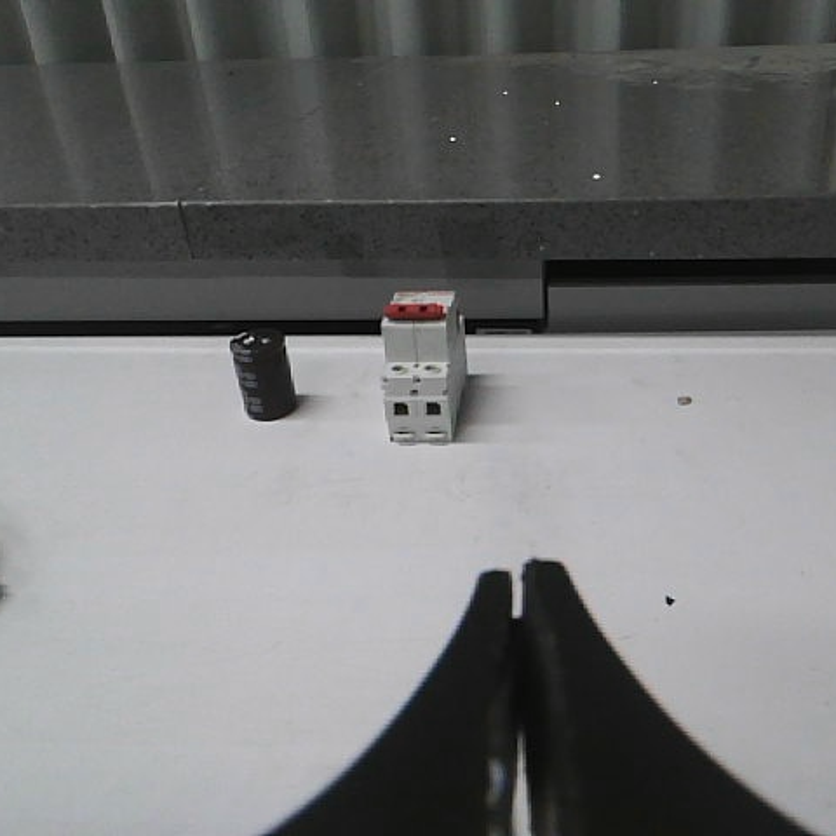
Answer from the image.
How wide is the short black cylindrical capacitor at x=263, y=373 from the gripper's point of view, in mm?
I'd say 28 mm.

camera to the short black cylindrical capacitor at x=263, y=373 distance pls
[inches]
It's about 19.0 in away.

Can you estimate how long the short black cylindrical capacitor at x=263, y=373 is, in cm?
It's 5.3 cm long.

